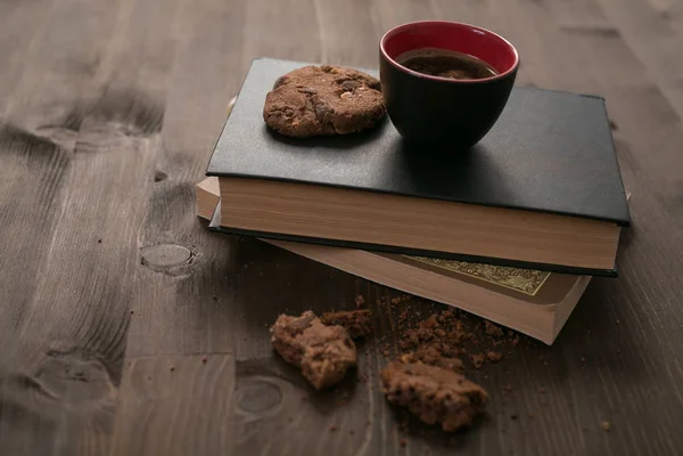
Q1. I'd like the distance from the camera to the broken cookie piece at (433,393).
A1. around 58.6 cm

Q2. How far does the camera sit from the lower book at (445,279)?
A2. around 64.5 cm

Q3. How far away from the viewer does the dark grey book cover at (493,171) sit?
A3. around 65.5 cm

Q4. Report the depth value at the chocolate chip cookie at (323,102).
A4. around 67.4 cm

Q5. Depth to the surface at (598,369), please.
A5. around 62.4 cm

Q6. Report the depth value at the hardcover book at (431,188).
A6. around 63.8 cm

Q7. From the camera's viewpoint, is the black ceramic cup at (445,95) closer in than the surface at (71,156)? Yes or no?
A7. yes

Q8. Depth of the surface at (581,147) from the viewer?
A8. around 68.3 cm

